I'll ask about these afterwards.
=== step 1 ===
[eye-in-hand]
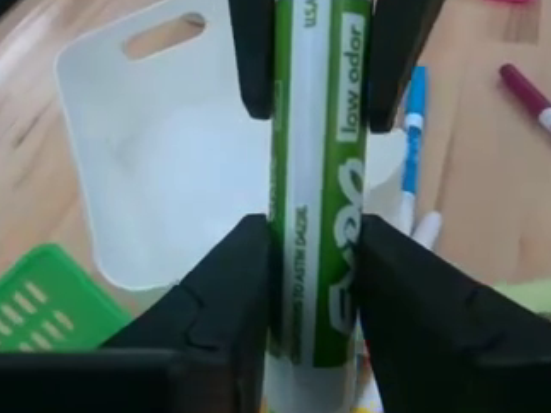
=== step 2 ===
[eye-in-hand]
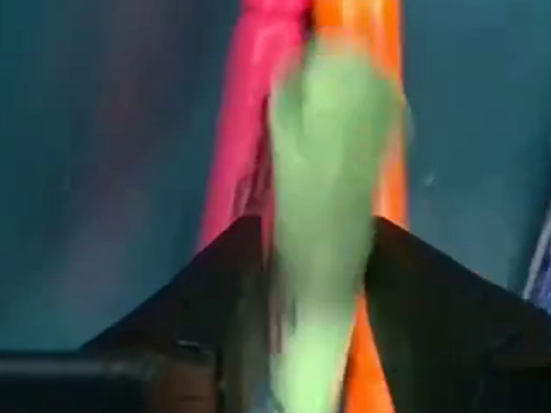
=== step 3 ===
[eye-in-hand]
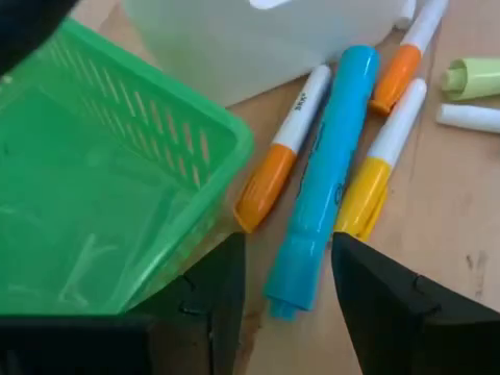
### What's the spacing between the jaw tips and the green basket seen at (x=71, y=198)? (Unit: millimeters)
101 millimeters

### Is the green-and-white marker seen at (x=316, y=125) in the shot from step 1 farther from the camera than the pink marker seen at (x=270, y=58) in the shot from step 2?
no

